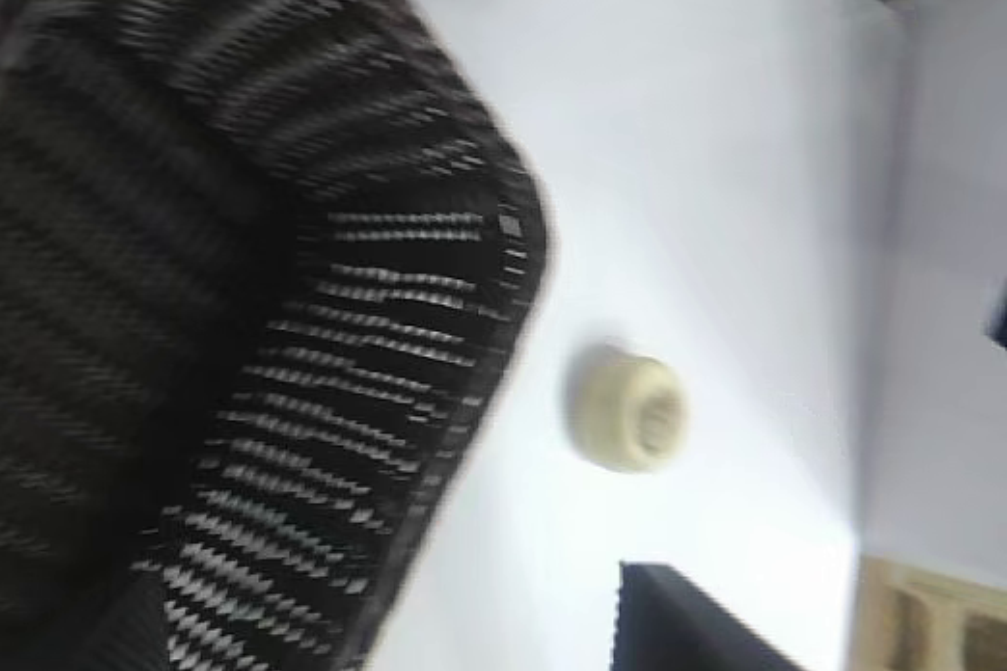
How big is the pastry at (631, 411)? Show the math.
Real size ≈ 6.2 cm
Endpoints: (631, 355), (631, 471)
Size in the image = 471 − 355 = 116 px
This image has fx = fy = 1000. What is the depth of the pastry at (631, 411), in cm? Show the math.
Depth = focal length × real size ÷ size in the image = 1000 × 6.2 ÷ 116 = 53.4 cm
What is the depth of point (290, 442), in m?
0.365
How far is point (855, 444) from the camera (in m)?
0.756
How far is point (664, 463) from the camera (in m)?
0.537
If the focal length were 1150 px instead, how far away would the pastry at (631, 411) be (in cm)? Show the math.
Depth = focal length × real size ÷ size in the image = 1150 × 6.2 ÷ 116 = 61.5 cm
